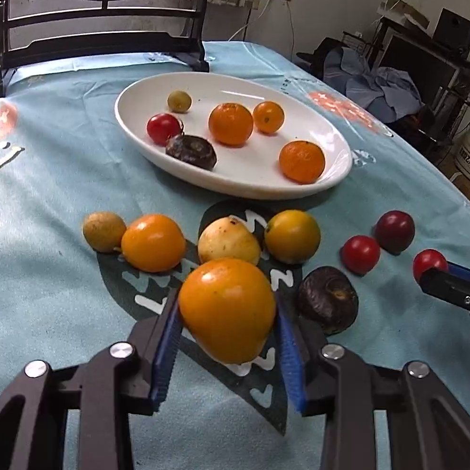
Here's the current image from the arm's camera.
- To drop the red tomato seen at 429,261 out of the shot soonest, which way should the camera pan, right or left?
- Left.
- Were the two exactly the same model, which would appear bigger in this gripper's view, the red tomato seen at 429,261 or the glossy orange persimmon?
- The glossy orange persimmon.
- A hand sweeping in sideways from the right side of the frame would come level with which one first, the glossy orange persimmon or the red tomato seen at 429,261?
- The red tomato.
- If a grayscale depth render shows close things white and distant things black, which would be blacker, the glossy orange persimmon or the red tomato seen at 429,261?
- The red tomato.
